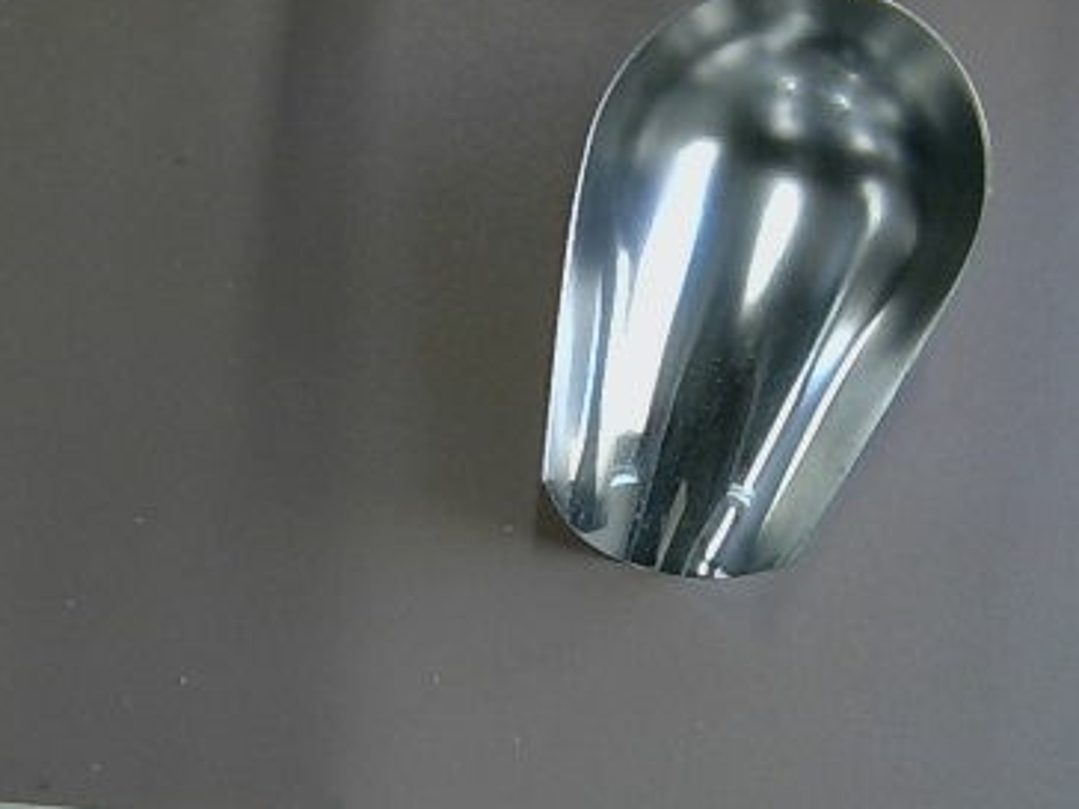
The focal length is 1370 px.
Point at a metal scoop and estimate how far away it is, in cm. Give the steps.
Location: (789, 146)
Opposite edges: (585, 162), (969, 239)
Size in pixels = √((969 − 585)² + (239 − 162)²) = 392 px
Real size ≈ 9.3 cm
Distance from the camera = focal length × real size / size in pixels = 1370 × 9.3 / 392 = 32.5 cm
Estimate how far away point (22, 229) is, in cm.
36.6
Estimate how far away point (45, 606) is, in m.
0.363
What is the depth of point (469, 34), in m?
0.368
